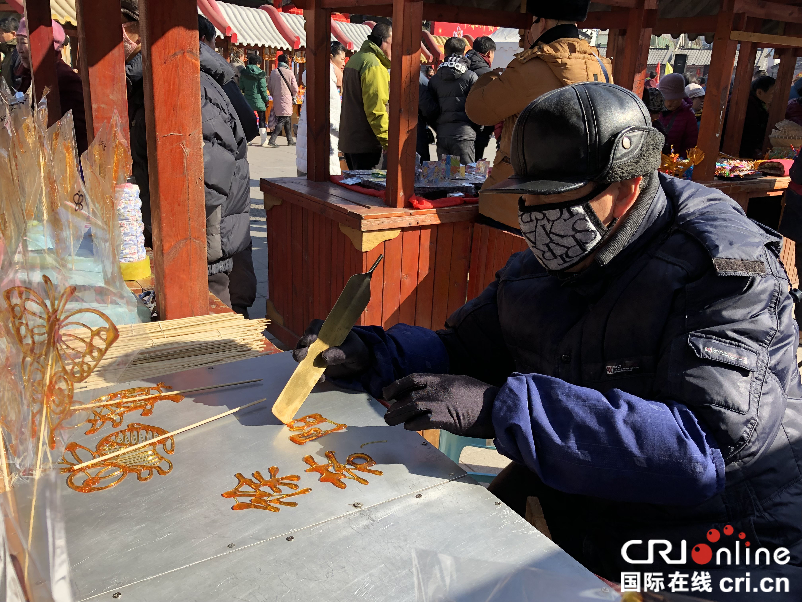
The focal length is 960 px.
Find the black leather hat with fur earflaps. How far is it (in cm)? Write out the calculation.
Position in the image: (581, 140)
Edge pixels: (482, 189), (650, 122)
Apparent size = √((650 - 482)² + (189 - 122)²) = 181 px
Real size ≈ 26.0 cm
Distance from the camera = focal length × real size / apparent size = 960 × 26.0 / 181 = 137.9 cm
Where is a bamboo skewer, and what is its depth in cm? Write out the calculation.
Position in the image: (164, 436)
Edge pixels: (72, 469), (266, 399)
Apparent size = √((266 - 72)² + (469 - 399)²) = 206 px
Real size ≈ 27.5 cm
Distance from the camera = focal length × real size / apparent size = 960 × 27.5 / 206 = 128.2 cm
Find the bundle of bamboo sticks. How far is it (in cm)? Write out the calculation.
Position in the image: (178, 347)
Edge pixels: (75, 385), (268, 322)
Apparent size = √((268 - 75)² + (385 - 322)²) = 203 px
Real size ≈ 35.5 cm
Distance from the camera = focal length × real size / apparent size = 960 × 35.5 / 203 = 167.9 cm
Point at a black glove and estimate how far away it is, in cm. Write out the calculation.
Position in the image: (442, 405)
Edge pixels: (384, 397), (492, 410)
Apparent size = √((492 - 384)² + (410 - 397)²) = 109 px
Real size ≈ 15.0 cm
Distance from the camera = focal length × real size / apparent size = 960 × 15.0 / 109 = 132.1 cm
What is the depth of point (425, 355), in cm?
162.1
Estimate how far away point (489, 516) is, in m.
1.207
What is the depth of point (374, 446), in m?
1.355
